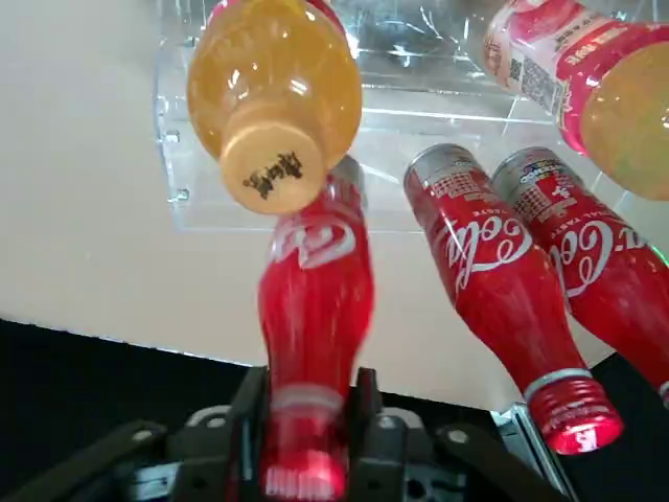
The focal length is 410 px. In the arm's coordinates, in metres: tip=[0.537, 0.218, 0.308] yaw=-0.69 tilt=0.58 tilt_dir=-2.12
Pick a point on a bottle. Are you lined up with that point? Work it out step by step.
Bottle: pixel (275, 94)
Going straight down, the gripper lands at: (303, 102)
Offset right in the picture ~ -0.005 m
Offset up in the picture ~ 0.101 m
Picture right, in the arm's axes = (cos(yaw), sin(yaw)) = (cos(-0.69), sin(-0.69)) = (0.771, -0.637)
Picture up, in the arm's axes = (-sin(yaw), cos(yaw)) = (0.637, 0.771)
Move = offset right * picture right + offset up * picture up = -0.005 * (0.771, -0.637) + 0.101 * (0.637, 0.771) = (0.060, 0.081) m
Goal = tip + move = (0.537, 0.218) + (0.060, 0.081) = (0.597, 0.299) m
Distance to move = sqrt(0.060**2 + 0.081**2) = 0.101 m
Lined up (within 0.02 m)? 0.101 >= 0.02, so no
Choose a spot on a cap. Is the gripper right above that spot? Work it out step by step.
Cap: pixel (273, 157)
Going straight down, the gripper lands at: (303, 102)
Offset right in the picture ~ -0.006 m
Offset up in the picture ~ 0.091 m, ignoring height (the point only appears below the landing spot because of the viewpoint)
Picture right, in the arm's axes = (cos(yaw), sin(yaw)) = (cos(-0.69), sin(-0.69)) = (0.771, -0.637)
Picture up, in the arm's axes = (-sin(yaw), cos(yaw)) = (0.637, 0.771)
Move = offset right * picture right + offset up * picture up = -0.006 * (0.771, -0.637) + 0.091 * (0.637, 0.771) = (0.053, 0.074) m
Goal = tip + move = (0.537, 0.218) + (0.053, 0.074) = (0.590, 0.292) m
Distance to move = sqrt(0.053**2 + 0.074**2) = 0.091 m
Lined up (within 0.02 m)? 0.091 >= 0.02, so no
